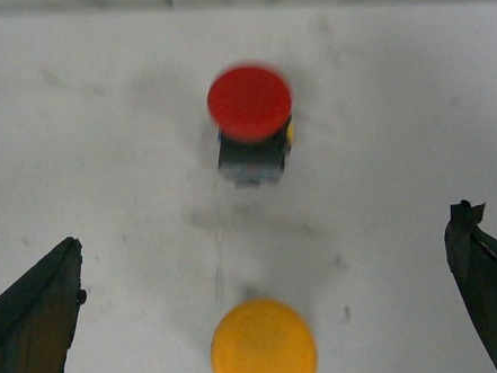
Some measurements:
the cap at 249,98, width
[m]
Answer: 0.037m, roughly.
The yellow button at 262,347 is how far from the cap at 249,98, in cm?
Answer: Straight line: 10.2cm.
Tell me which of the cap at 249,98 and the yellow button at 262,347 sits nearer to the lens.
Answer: The yellow button is closer.
